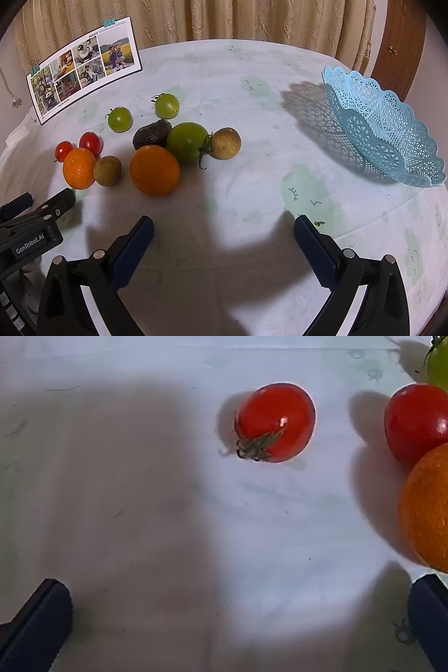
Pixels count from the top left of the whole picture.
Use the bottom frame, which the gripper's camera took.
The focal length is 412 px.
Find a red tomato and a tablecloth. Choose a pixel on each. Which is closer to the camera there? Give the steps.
Red tomato: pixel (276, 422), depth ≈ 12.3 cm
Tablecloth: pixel (109, 438), depth ≈ 14.5 cm
Comparison: 12.3 < 14.5
Closer to the camera: red tomato
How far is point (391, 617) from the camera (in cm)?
10.6
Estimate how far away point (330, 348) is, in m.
0.174
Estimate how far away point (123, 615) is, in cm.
10.7
